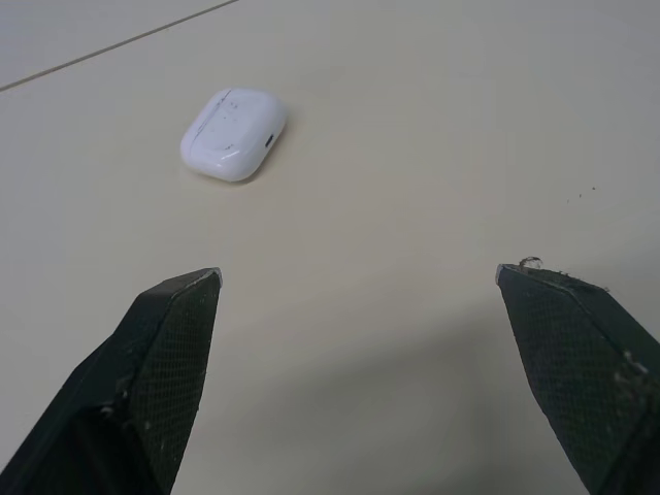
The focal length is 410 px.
camera range to the point at [155, 354] = 64 millimeters
camera range to the point at [549, 321] = 78 millimeters
camera range to the point at [243, 108] = 173 millimeters
camera range to the point at [616, 471] = 61 millimeters
camera range to the point at [572, 294] = 71 millimeters
